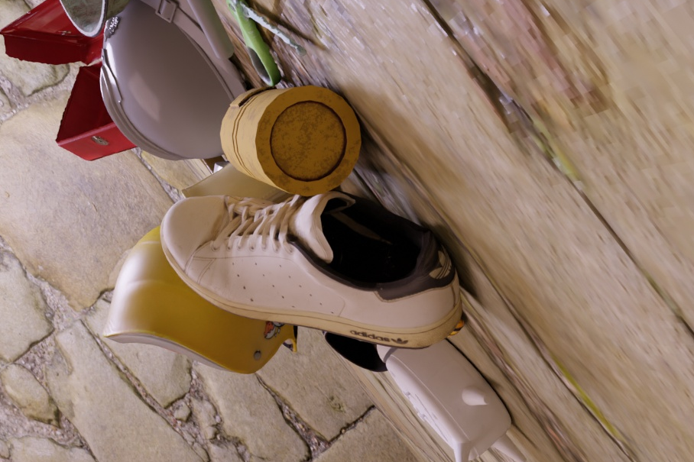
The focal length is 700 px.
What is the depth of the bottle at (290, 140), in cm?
51.3
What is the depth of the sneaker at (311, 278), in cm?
50.4
